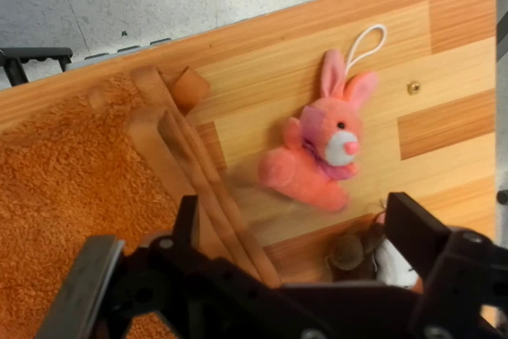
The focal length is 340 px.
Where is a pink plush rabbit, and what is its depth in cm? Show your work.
Position in the image: (327, 126)
Endpoints: (296, 198), (349, 80)
Size in pixels = √((349 − 296)² + (198 − 80)²) = 129 px
Real size ≈ 7.5 cm
Depth = focal length × real size ÷ size in pixels = 340 × 7.5 ÷ 129 = 19.8 cm
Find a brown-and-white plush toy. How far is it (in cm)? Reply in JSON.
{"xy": [350, 254], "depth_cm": 22.0}
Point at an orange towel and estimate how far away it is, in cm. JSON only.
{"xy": [54, 202], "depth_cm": 18.0}
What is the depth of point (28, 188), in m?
0.173
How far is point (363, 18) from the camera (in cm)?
18.5
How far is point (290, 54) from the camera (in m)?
0.189
